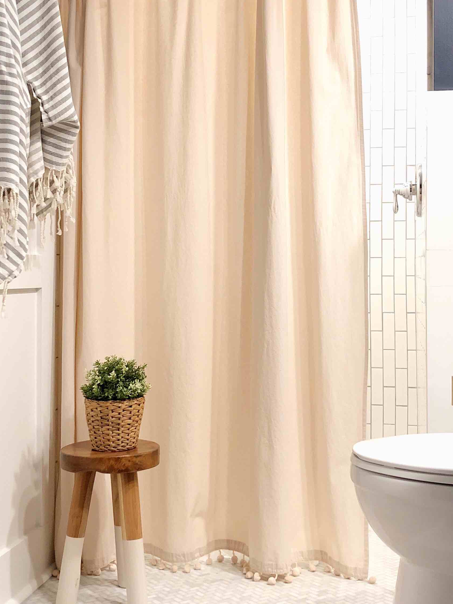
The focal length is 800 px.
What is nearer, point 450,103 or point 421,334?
point 450,103

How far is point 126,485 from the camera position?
2026mm

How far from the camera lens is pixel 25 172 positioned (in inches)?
71.1

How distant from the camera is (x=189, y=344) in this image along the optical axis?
2.27 meters

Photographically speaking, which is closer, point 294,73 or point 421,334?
point 294,73

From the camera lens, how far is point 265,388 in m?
2.18

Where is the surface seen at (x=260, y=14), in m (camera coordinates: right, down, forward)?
(0.09, -0.80, 2.20)

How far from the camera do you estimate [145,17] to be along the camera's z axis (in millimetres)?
2309

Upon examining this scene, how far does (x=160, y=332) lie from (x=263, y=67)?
794 mm

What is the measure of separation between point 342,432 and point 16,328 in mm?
923

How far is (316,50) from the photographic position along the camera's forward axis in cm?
219

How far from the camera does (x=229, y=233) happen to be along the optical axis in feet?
7.58

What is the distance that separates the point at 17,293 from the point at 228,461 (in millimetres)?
756

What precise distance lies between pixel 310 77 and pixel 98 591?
150cm

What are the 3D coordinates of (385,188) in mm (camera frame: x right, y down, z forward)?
(627, -446, 3118)

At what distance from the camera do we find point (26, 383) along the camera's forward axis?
86.4 inches

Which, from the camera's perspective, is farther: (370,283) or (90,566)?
(370,283)

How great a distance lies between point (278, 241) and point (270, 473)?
2.07 ft

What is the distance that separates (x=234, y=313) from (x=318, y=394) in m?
0.33

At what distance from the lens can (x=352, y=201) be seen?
2.22m

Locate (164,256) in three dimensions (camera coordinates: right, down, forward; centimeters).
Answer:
(-17, -13, 228)
